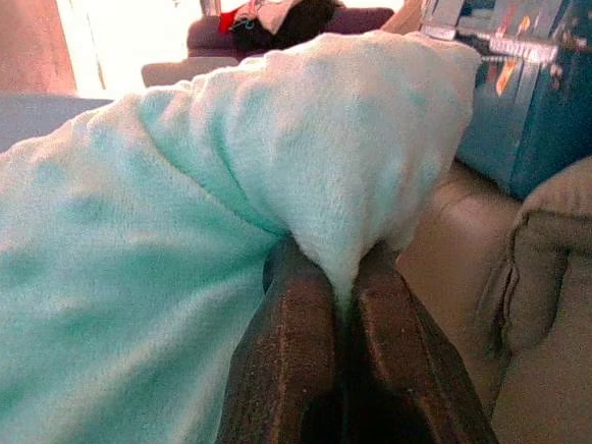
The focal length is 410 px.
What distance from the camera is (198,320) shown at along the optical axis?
0.09m

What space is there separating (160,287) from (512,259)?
1.600ft

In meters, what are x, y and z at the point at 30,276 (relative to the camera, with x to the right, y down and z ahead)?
(-0.060, 0.012, 0.093)

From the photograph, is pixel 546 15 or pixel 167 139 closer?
pixel 167 139

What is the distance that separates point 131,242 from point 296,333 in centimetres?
5.2

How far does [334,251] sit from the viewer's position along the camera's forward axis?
0.08 m

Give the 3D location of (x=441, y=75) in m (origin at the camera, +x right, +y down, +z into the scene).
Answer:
(0.041, -0.041, 0.115)

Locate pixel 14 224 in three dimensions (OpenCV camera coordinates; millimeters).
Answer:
(-69, 1, 100)

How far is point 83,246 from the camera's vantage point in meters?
0.10

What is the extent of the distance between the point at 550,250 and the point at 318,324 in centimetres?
46.1

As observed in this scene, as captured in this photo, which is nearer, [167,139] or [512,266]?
[167,139]

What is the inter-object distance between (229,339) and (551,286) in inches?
18.55

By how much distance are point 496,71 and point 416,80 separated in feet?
2.01

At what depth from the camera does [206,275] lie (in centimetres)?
9.8

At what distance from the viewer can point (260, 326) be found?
2.62 inches

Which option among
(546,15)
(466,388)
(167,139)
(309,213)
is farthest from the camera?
(546,15)

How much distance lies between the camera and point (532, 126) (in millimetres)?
534

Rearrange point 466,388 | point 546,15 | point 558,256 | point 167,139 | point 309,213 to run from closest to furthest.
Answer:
point 466,388
point 309,213
point 167,139
point 558,256
point 546,15

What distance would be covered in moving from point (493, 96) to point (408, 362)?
67.0cm

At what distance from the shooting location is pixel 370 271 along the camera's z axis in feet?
0.25

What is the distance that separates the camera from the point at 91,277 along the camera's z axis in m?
0.09

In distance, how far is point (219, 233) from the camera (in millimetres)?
100

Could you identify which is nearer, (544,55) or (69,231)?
(69,231)
